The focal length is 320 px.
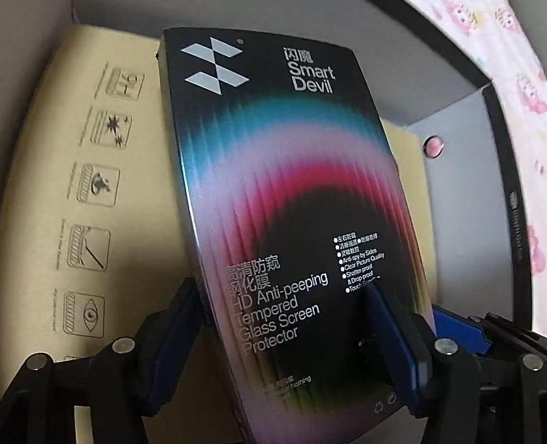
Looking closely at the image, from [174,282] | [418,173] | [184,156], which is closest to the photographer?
[184,156]

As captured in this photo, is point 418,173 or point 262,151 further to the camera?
point 418,173

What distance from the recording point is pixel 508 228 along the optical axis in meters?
0.17

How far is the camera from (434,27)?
0.14 metres

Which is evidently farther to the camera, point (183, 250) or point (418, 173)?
point (418, 173)

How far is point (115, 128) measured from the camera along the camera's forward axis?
12.8cm

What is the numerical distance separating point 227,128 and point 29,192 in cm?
9.1

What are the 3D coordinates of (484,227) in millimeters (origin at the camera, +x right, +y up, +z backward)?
(150, -6, -190)

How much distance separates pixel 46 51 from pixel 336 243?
168 mm

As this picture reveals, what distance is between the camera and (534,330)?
0.936ft

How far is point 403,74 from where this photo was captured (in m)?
0.19

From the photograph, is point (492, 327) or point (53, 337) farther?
point (492, 327)

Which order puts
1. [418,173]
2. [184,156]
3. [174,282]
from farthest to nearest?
[418,173], [174,282], [184,156]

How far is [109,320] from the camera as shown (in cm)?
11.4

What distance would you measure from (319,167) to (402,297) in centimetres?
6.7

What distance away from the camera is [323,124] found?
0.12 meters

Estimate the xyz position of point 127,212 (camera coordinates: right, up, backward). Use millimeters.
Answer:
(-63, 3, -125)

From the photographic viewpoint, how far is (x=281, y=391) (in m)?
0.10

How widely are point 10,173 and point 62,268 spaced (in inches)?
1.91

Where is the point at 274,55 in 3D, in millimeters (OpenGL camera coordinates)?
(0, 68, -117)

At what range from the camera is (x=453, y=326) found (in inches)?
5.35

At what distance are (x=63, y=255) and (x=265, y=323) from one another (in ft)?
0.28

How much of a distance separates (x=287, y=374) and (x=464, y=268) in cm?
17.2
